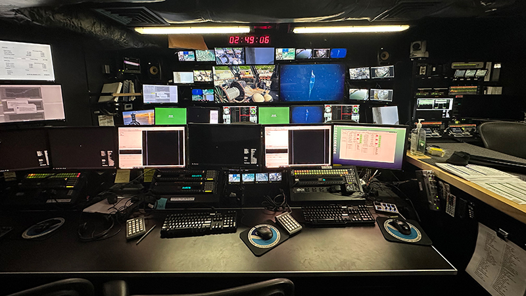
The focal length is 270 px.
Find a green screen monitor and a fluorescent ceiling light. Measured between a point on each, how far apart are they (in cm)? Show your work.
Green screen monitor: pixel (170, 116), depth ≈ 382.8 cm
Fluorescent ceiling light: pixel (193, 30), depth ≈ 291.5 cm
Offset across the image ≈ 98.6 cm
Depth offset = 382.8 − 291.5 = 91.3 cm
Distance = √(offset across the image² + depth offset²) = √(98.6² + 91.3²) = 134.4 cm
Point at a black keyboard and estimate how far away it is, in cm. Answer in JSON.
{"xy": [199, 223], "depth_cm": 163.4}
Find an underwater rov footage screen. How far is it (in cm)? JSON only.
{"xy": [311, 82], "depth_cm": 379.8}
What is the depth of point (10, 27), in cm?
228.5
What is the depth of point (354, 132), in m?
1.977
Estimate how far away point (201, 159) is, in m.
1.952
